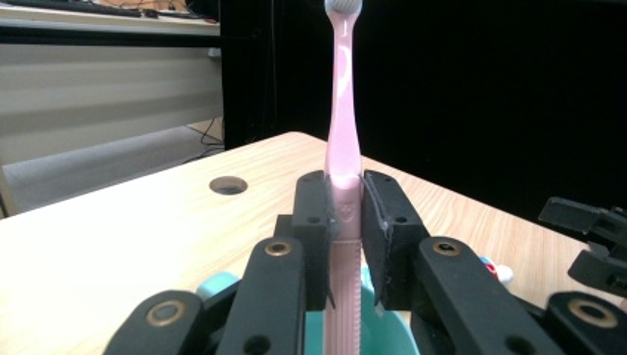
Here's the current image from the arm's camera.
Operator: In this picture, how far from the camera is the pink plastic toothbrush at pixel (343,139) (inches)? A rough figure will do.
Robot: around 4 inches
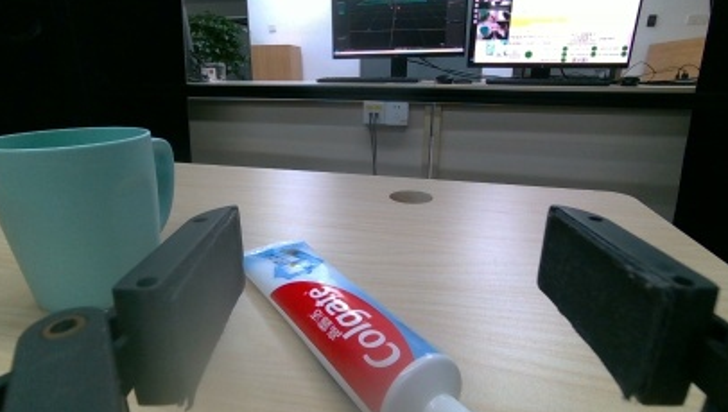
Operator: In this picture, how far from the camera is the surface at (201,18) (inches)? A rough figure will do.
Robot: around 80 inches
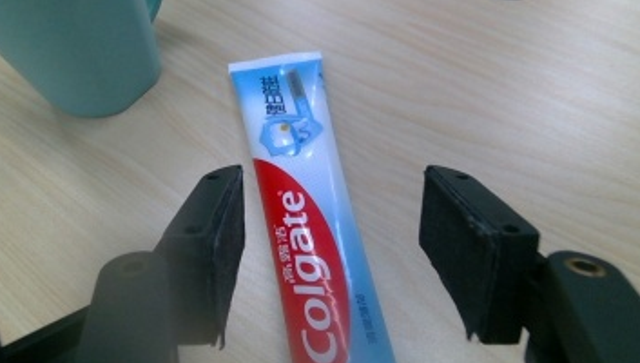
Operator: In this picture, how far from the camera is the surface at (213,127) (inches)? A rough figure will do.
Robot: around 9 inches
